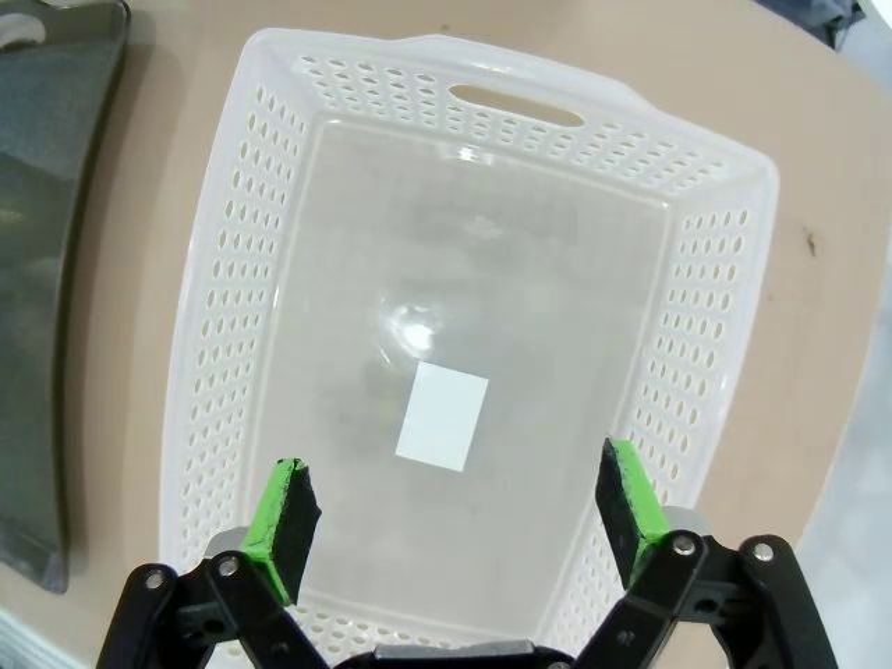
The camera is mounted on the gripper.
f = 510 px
Q1. Planning a pinch grasp: is the small white label narrower than the 2 cm finger gap? Answer yes or no.
A1. No.

